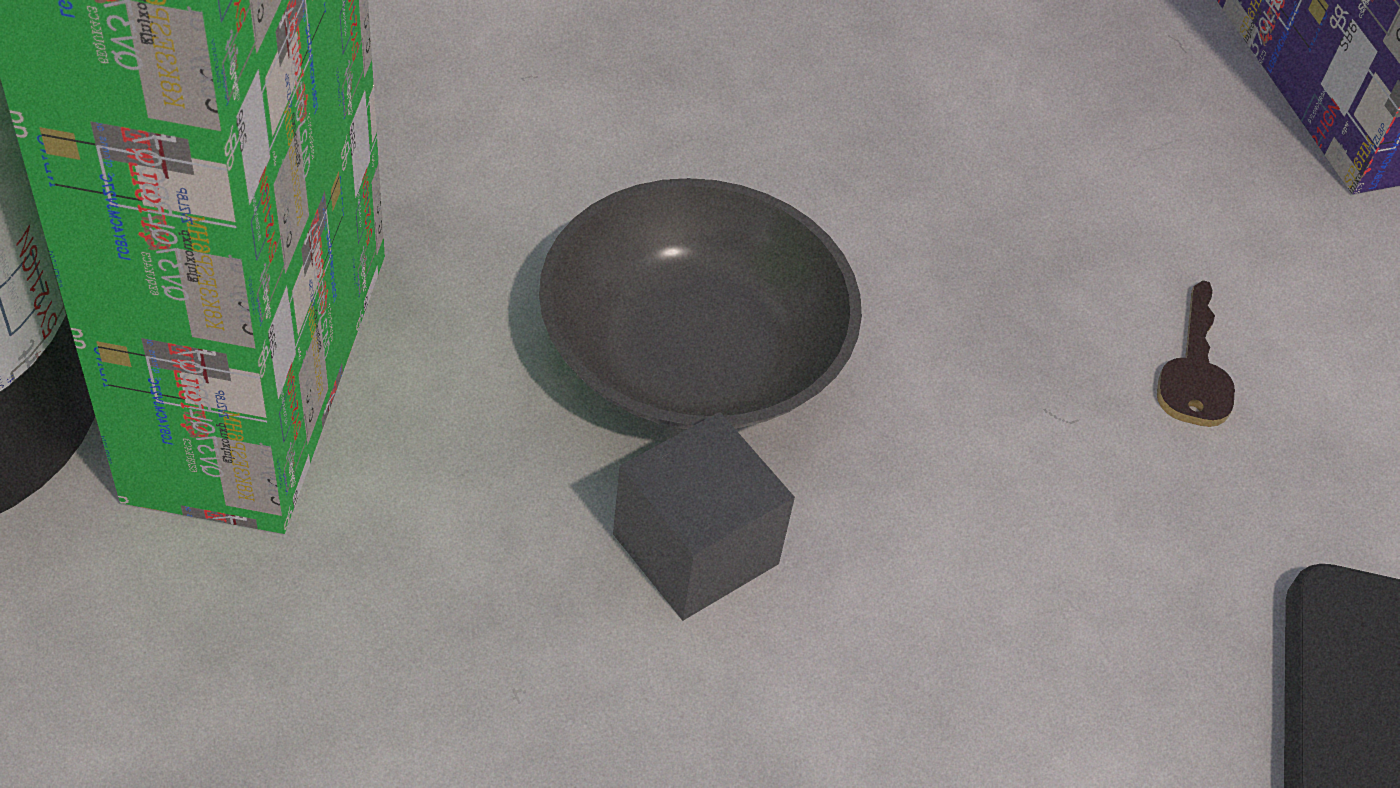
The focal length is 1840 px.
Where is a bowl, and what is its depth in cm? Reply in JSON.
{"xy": [700, 302], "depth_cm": 49.1}
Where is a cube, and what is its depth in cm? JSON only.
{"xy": [701, 514], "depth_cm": 41.9}
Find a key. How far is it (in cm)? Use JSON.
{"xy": [1197, 372], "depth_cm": 49.3}
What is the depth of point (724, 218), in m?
0.496
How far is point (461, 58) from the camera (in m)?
0.545
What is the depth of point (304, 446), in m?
0.442
